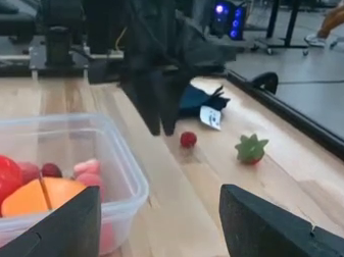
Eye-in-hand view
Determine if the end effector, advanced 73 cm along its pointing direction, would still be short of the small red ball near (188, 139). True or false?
false
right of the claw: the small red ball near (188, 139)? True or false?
true
